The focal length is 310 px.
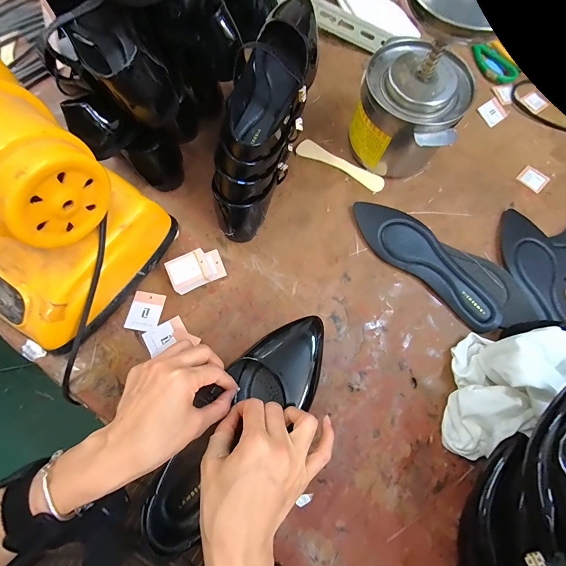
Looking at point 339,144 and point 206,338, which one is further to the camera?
point 339,144

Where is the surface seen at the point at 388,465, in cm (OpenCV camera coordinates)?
(11.9, 20.6, 35.1)

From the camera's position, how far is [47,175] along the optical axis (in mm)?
244

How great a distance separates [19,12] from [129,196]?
50.1cm

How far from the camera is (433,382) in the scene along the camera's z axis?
1.263 ft

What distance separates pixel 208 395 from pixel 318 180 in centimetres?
33.5

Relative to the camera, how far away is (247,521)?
9.29 inches

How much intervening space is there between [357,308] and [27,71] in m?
0.65

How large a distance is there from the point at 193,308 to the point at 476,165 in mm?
485

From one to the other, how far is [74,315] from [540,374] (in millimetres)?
489

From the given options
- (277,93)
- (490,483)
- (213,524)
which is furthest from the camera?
(277,93)

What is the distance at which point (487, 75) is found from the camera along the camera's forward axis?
1.803 feet

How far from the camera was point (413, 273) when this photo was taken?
425 mm

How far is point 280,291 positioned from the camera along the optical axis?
16.18 inches

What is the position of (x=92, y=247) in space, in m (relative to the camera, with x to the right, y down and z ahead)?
(-0.201, -0.037, 0.327)

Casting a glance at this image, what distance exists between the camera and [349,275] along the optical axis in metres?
0.42

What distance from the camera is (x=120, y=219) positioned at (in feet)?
1.12

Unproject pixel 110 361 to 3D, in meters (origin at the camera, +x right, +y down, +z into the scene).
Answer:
(-0.209, 0.095, 0.375)

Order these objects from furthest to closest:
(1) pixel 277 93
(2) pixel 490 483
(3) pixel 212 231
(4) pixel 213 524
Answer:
1. (3) pixel 212 231
2. (1) pixel 277 93
3. (2) pixel 490 483
4. (4) pixel 213 524

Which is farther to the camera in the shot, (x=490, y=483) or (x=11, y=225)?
(x=490, y=483)

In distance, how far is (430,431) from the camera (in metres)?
0.37

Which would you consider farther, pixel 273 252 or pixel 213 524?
pixel 273 252

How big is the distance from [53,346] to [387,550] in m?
0.42
